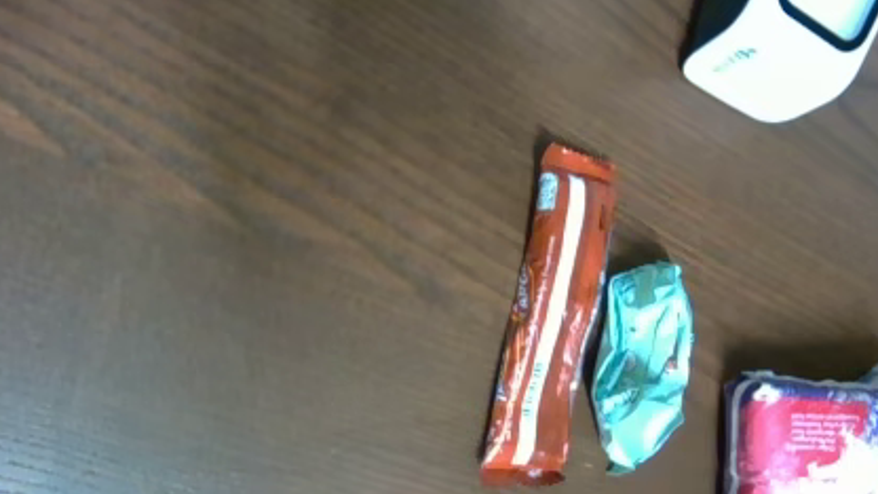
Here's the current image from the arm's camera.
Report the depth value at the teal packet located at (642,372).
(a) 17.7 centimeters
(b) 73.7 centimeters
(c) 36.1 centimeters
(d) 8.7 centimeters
c
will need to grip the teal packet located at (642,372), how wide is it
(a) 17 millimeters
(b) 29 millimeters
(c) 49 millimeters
c
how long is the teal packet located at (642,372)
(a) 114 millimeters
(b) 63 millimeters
a
